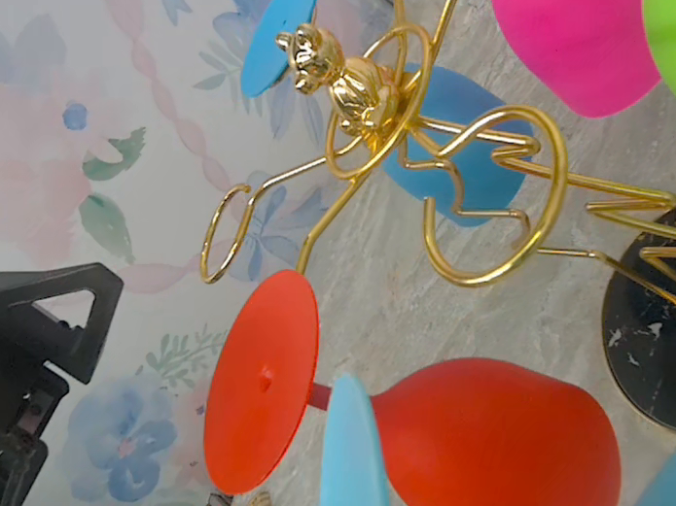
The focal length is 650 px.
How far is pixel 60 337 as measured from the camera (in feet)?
1.090

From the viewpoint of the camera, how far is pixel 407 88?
26.4 cm

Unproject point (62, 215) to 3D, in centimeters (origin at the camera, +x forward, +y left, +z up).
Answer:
(78.4, 30.9, 4.1)

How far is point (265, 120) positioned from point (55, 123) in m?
0.257

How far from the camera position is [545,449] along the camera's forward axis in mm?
267

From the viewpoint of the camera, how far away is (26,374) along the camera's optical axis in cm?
33.8

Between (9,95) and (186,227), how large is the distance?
23.5cm

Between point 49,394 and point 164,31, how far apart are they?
0.585m

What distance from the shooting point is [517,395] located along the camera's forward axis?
27.2cm

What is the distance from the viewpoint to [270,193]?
0.918 meters

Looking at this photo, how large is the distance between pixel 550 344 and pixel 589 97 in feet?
0.761

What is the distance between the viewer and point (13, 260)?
0.760 metres

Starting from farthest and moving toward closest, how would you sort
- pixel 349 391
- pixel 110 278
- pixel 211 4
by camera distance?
pixel 211 4 > pixel 110 278 > pixel 349 391

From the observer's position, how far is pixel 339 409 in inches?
5.31

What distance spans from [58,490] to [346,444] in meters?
0.780

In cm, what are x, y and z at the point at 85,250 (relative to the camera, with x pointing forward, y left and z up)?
(79.9, 29.0, 0.3)

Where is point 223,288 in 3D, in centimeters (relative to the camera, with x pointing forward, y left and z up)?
(88.9, 14.8, -4.4)

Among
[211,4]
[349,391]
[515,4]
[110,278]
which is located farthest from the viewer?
[211,4]

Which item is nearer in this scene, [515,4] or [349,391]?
[349,391]

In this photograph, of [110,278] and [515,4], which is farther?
[515,4]

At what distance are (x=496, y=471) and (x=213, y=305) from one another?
66.2 centimetres

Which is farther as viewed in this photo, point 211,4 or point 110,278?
point 211,4

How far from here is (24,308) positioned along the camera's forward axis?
326 mm
